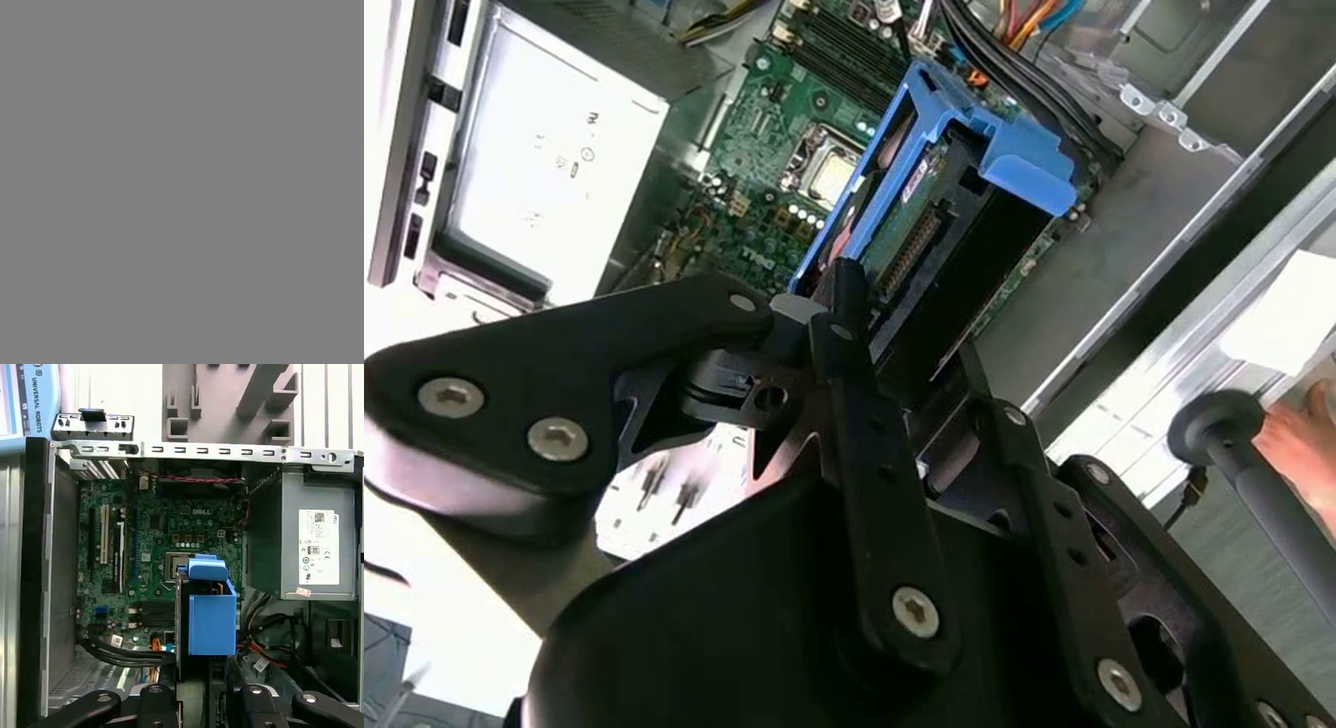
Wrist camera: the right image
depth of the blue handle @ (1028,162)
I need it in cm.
It's about 11.2 cm away.
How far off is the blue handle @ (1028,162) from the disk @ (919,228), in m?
Close to 0.028 m.
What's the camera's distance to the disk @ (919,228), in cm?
Around 13.2 cm.
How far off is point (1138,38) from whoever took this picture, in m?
0.382 m.
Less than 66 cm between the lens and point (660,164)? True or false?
True.
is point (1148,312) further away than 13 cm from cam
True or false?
True.
